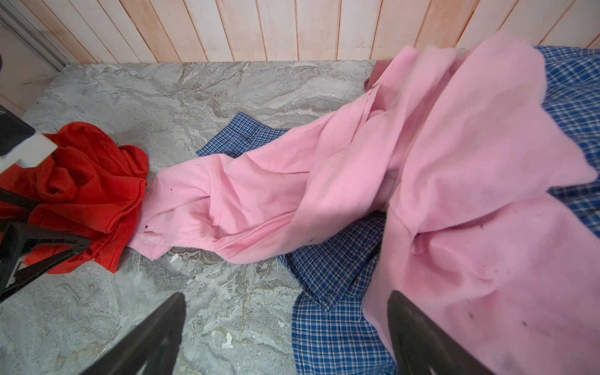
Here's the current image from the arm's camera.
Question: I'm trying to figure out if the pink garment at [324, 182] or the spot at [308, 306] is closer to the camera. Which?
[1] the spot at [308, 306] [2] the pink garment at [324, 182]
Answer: 2

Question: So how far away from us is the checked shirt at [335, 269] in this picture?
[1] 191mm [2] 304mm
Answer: 1

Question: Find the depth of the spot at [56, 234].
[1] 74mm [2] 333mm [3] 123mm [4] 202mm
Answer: 4

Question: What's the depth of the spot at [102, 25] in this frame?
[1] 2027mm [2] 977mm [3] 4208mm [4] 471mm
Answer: 4

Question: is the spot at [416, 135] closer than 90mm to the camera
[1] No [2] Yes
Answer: 1

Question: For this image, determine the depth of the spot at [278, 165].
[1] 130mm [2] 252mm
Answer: 2

